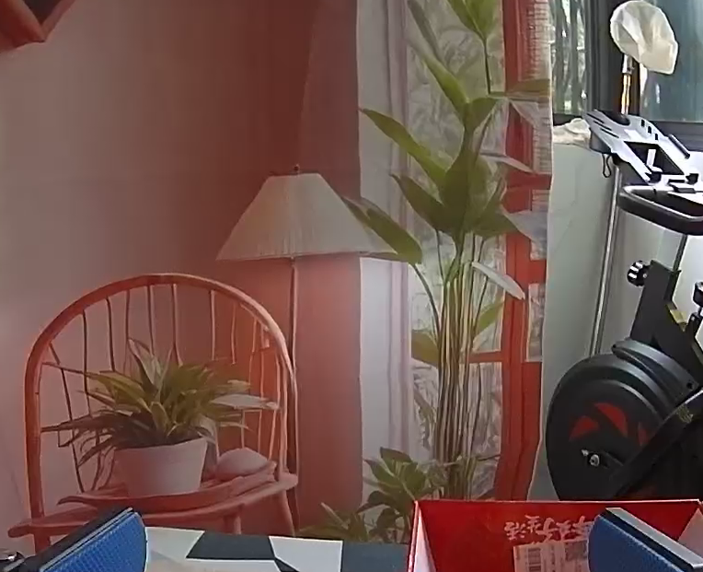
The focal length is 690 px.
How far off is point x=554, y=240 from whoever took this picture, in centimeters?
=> 168.3 cm
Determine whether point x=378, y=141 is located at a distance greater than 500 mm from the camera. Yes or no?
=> yes
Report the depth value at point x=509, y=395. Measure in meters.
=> 1.257 m
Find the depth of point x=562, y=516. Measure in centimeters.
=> 65.9 cm
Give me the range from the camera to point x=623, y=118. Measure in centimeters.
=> 140.3 cm
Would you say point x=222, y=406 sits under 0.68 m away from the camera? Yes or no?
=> no
